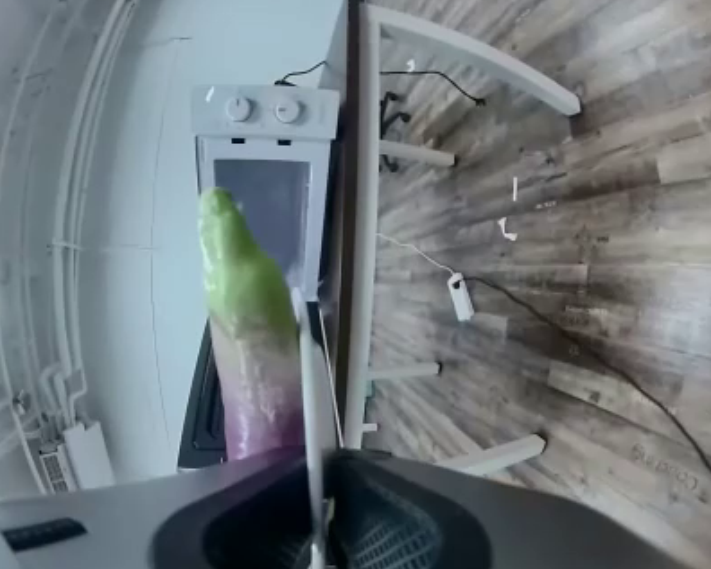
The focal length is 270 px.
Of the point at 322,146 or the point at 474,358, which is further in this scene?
the point at 474,358

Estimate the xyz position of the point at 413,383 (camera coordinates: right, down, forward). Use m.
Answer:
(0.386, 0.633, 1.673)

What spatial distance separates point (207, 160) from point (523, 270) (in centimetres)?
101.4

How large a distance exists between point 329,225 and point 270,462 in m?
0.48

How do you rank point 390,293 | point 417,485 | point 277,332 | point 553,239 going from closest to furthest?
point 417,485 < point 277,332 < point 553,239 < point 390,293

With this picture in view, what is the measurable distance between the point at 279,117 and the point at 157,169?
2702mm

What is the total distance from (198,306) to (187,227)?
0.77m

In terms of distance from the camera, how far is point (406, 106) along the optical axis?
1.78m

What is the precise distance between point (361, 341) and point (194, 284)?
7.797 feet

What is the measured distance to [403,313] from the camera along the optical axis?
1906 millimetres

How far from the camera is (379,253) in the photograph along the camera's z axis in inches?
93.42

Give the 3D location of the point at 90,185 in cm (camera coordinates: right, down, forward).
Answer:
(-264.4, -108.6, 195.8)

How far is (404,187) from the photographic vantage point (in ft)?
6.21

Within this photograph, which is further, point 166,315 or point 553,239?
point 166,315

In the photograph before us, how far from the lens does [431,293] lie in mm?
1546

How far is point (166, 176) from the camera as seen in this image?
7.231 feet

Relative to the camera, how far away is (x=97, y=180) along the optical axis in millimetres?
1983

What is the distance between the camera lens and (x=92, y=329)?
6.542ft

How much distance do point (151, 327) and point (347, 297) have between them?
2.64m

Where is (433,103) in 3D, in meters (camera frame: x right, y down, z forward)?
(0.477, -1.081, 1.461)

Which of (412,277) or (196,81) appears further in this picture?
(196,81)

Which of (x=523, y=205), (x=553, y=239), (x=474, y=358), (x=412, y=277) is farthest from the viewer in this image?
(x=412, y=277)

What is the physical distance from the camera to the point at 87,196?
6.403 ft
